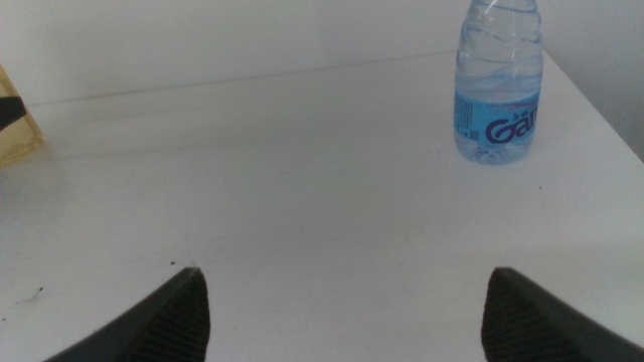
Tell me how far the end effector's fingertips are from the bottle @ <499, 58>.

I'd put it at 10.9 inches.

